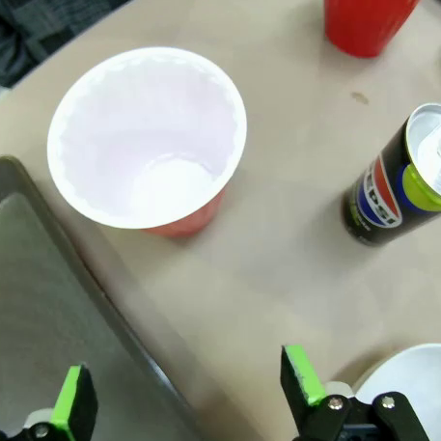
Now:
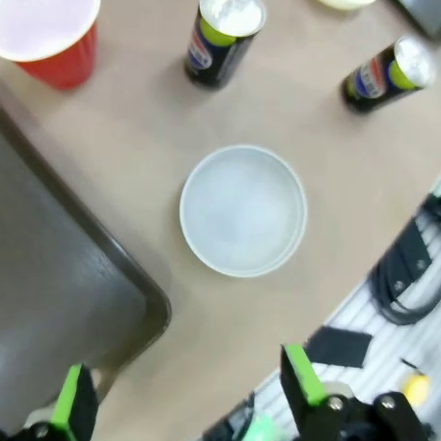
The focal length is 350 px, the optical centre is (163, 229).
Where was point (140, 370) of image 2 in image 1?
out of view
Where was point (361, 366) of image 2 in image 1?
out of view
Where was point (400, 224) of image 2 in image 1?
out of view
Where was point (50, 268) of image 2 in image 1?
out of view
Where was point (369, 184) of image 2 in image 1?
out of view
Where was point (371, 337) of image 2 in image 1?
out of view
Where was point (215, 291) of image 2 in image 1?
out of view
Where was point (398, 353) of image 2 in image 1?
out of view
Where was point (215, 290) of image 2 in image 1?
out of view
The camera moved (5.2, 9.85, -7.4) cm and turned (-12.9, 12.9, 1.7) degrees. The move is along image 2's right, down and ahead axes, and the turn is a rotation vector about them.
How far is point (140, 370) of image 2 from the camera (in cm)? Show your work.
In image 1: out of view, so can't triangulate
Depth by eye ≈ 33.4 cm
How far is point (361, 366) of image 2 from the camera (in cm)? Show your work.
In image 1: out of view, so can't triangulate
Depth by eye ≈ 46.1 cm
